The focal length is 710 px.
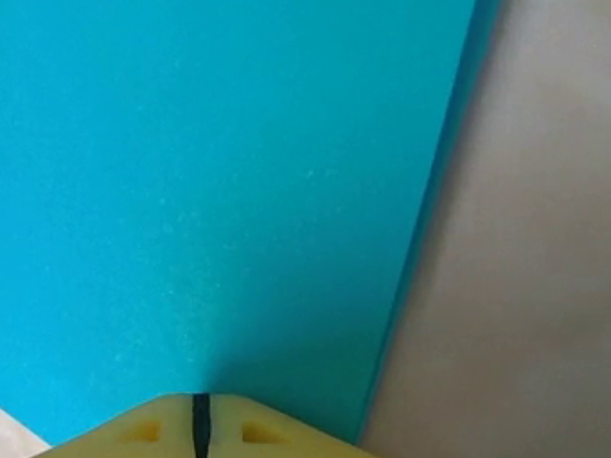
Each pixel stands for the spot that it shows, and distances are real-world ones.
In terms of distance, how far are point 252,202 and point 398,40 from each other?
26 millimetres

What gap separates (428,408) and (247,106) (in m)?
0.04

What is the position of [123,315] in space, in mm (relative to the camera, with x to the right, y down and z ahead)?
(-26, 12, 100)

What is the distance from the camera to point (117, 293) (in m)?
0.10

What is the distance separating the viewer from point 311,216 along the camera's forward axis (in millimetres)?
85

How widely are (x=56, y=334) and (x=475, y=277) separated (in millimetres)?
64

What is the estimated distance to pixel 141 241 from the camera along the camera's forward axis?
0.10 m

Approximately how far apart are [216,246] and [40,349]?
3.9 centimetres

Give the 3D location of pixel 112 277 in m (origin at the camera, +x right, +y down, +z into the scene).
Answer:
(-0.028, 0.007, 0.100)

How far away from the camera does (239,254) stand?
3.54 inches

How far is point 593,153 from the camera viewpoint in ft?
0.24

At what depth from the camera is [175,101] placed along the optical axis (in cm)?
9.0

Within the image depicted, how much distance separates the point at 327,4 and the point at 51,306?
0.06 meters

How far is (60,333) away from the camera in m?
0.11

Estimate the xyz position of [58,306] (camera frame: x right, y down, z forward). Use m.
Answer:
(-0.038, 0.012, 0.106)

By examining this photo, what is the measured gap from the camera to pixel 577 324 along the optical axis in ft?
0.25

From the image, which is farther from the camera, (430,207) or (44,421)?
(44,421)

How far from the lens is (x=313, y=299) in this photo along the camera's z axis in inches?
3.39

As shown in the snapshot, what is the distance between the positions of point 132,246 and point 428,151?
0.143 ft

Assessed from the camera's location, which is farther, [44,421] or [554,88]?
[44,421]

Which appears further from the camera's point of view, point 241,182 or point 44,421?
point 44,421
